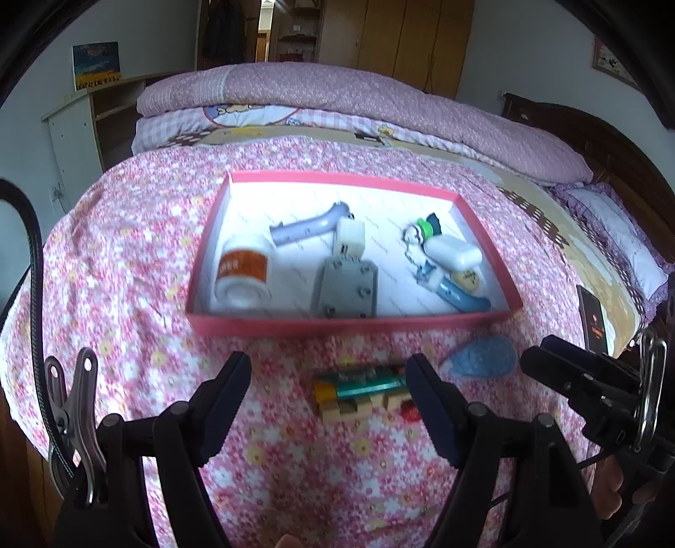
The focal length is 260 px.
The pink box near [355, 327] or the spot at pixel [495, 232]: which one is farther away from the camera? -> the spot at pixel [495, 232]
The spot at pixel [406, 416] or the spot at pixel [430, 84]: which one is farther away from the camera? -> the spot at pixel [430, 84]
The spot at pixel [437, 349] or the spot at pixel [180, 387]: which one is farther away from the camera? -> the spot at pixel [437, 349]
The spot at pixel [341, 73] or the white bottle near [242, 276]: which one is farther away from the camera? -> the spot at pixel [341, 73]
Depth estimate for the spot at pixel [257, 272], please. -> 161 millimeters
